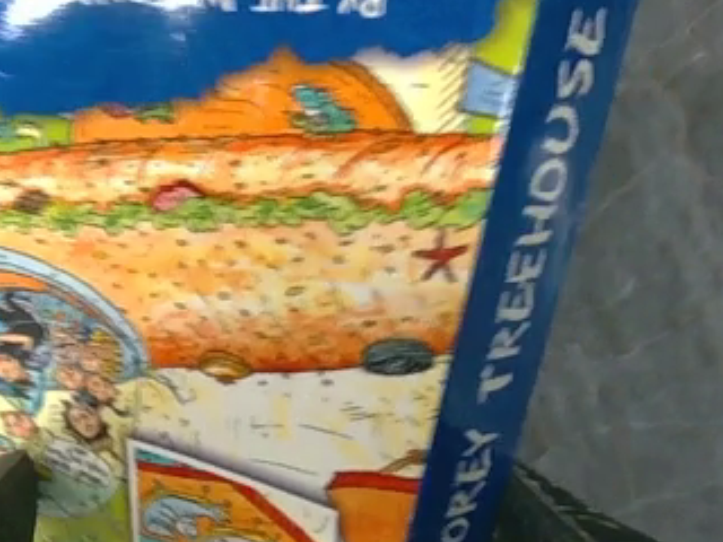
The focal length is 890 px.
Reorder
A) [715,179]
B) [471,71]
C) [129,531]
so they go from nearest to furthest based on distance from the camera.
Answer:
1. [471,71]
2. [129,531]
3. [715,179]

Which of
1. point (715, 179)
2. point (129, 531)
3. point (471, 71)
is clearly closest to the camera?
point (471, 71)

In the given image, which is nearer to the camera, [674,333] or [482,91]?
[482,91]

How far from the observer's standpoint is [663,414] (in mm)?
206

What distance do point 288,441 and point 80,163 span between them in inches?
1.85

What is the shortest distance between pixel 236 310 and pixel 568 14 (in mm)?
51

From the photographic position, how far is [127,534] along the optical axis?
12.9 cm

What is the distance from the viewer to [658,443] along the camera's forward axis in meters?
0.207

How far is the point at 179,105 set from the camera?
0.362 ft

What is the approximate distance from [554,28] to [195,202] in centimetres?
4.7

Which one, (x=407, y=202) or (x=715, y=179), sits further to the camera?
(x=715, y=179)

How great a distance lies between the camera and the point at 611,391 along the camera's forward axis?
0.214 meters

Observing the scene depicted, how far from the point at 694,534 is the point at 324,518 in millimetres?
122

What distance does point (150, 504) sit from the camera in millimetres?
126

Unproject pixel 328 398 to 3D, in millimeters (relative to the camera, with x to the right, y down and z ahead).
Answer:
(-4, 16, 109)

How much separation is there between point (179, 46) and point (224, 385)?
0.142 ft

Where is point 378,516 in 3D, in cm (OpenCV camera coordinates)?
(0.2, 3.1, 10.9)

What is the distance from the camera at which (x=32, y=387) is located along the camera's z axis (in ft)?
0.431

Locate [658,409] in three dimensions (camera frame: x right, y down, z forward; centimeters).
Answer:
(6.7, 3.2, 20.7)

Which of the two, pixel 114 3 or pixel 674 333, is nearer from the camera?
pixel 114 3

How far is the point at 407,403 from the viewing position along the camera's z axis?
0.344 ft

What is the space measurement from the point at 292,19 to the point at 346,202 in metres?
0.021

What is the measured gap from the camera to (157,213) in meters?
0.115
